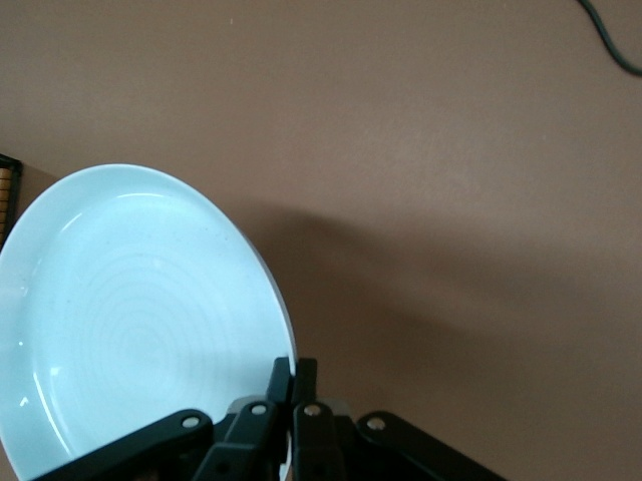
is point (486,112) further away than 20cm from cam Yes
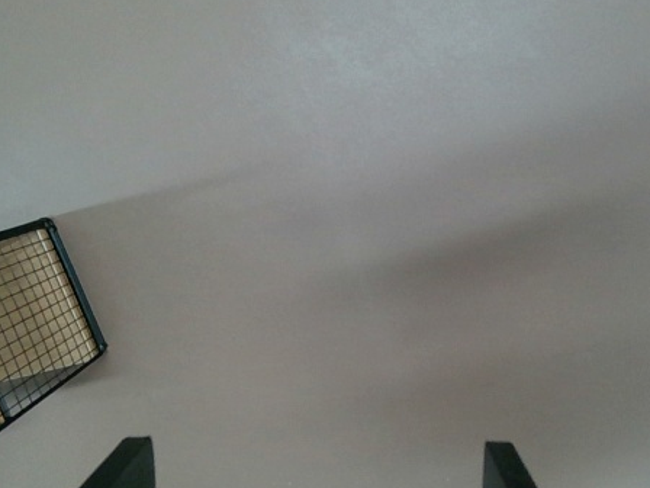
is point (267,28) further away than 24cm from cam Yes
